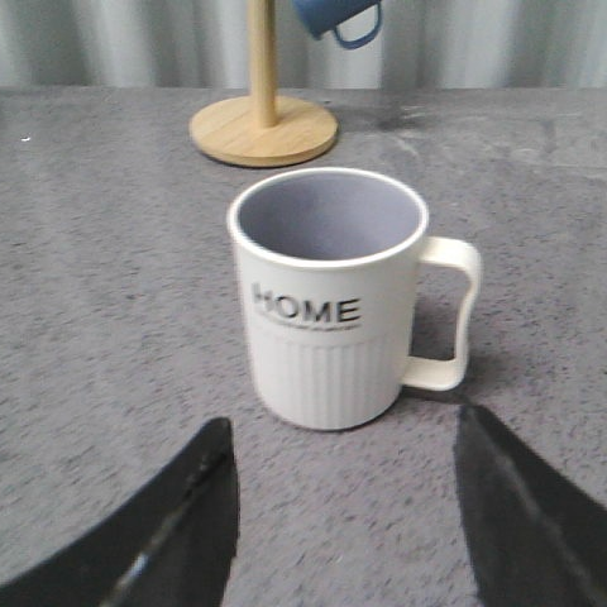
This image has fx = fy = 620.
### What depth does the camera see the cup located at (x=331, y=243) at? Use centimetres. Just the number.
31.6

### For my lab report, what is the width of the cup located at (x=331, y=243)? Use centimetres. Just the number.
10.2

